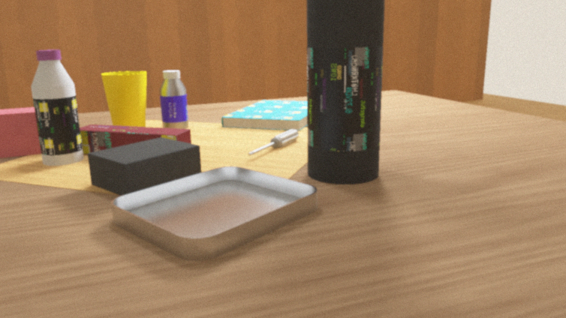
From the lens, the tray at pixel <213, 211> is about 18.2 inches away.
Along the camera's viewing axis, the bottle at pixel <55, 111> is 24.6 inches out.
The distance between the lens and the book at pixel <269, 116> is 34.4 inches.
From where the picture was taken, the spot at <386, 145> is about 28.6 inches away.
